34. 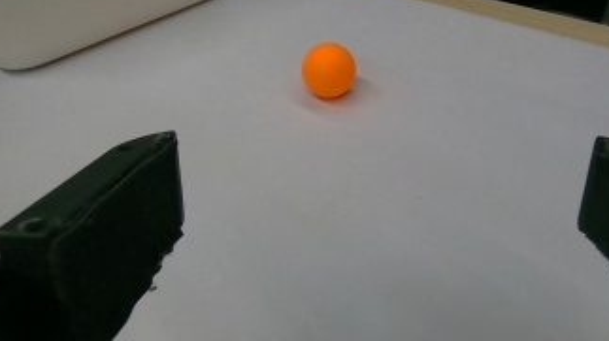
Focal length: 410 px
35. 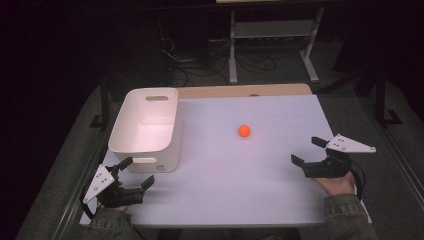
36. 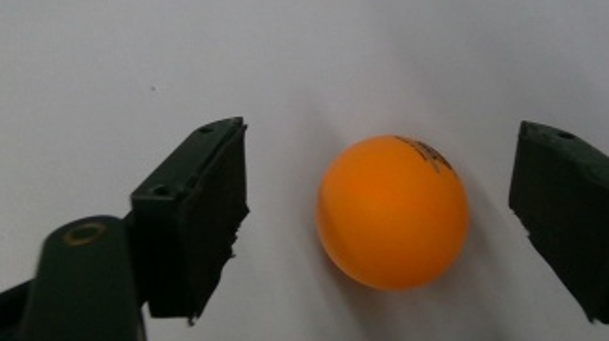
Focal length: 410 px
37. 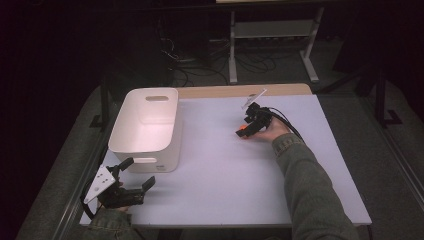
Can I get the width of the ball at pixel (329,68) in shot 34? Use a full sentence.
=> Edge to edge, the ball at pixel (329,68) in shot 34 spans 3.8 cm.
